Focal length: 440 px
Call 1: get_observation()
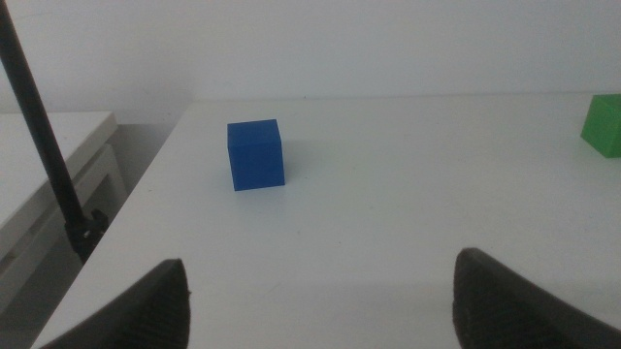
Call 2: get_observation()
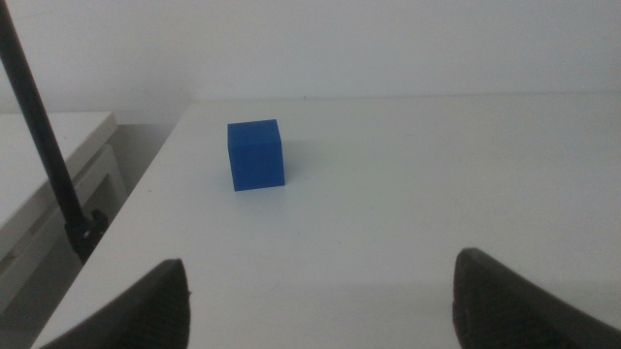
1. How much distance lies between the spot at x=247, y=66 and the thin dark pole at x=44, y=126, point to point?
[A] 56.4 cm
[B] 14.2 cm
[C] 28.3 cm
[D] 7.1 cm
[C] 28.3 cm
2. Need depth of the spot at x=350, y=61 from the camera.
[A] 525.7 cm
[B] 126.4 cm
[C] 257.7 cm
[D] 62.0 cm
[D] 62.0 cm
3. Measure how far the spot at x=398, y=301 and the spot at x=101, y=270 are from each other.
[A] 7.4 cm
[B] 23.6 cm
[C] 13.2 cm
[B] 23.6 cm
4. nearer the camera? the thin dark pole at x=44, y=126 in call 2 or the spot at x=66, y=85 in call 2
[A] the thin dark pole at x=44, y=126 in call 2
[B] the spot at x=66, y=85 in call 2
[A] the thin dark pole at x=44, y=126 in call 2
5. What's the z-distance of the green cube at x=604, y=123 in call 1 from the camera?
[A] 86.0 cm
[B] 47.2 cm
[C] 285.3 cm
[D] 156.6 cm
[B] 47.2 cm
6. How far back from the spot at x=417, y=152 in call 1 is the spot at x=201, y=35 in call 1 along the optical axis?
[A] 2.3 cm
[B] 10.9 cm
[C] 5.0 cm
[B] 10.9 cm
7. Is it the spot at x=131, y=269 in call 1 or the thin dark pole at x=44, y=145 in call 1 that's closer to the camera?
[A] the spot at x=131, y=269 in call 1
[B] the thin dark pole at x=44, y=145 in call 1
[A] the spot at x=131, y=269 in call 1
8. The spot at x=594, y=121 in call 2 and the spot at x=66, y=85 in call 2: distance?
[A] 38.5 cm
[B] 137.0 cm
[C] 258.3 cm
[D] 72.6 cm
[D] 72.6 cm
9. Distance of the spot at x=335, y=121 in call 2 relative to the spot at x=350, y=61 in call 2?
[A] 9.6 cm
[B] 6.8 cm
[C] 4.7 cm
[A] 9.6 cm
